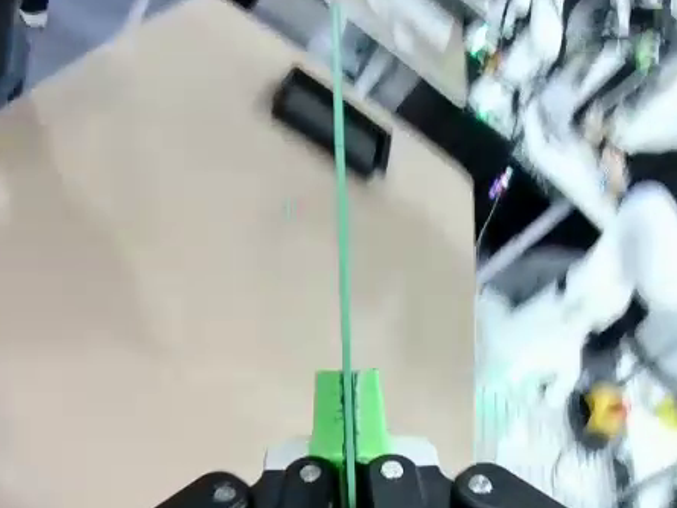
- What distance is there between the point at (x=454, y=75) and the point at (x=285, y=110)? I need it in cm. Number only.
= 138.6
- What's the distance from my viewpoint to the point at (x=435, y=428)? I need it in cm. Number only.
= 54.5
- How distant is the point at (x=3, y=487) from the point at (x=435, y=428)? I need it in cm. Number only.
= 41.1
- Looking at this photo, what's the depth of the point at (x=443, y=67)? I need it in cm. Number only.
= 192.0
